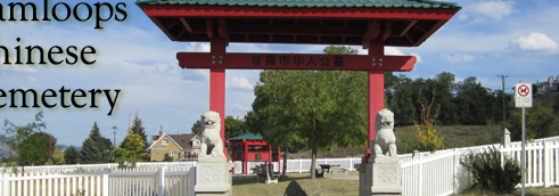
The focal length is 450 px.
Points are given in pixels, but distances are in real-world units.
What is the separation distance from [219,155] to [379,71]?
3696 mm

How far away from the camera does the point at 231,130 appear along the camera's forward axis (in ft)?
210

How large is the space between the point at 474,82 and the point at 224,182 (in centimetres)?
7454

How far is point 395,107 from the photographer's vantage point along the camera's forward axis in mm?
59932

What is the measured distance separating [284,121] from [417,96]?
160 feet

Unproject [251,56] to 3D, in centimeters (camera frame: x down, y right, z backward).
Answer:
(-86, -58, -933)

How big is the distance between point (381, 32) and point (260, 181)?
13.9 metres

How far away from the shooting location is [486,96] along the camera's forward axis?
66412 millimetres

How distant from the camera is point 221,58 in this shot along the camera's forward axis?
9284 millimetres

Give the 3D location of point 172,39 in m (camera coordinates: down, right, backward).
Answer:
(-1.35, -2.46, -10.51)

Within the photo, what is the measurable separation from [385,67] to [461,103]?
61.1 meters

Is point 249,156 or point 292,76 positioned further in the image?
point 249,156

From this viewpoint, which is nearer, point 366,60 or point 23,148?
point 366,60

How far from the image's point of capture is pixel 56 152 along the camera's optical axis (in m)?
29.0

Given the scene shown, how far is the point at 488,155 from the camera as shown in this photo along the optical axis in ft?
36.6

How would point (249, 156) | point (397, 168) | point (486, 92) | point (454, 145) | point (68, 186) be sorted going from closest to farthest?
point (397, 168), point (68, 186), point (249, 156), point (454, 145), point (486, 92)

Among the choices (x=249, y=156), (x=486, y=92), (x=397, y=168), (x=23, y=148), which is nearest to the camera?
(x=397, y=168)

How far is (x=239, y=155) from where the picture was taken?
27.7 metres

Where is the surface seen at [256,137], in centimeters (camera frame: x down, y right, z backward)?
(242, -139, -2769)

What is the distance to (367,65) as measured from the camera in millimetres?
9233

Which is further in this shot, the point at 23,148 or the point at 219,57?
the point at 23,148

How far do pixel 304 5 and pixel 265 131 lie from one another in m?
14.4

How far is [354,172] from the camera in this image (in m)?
27.2
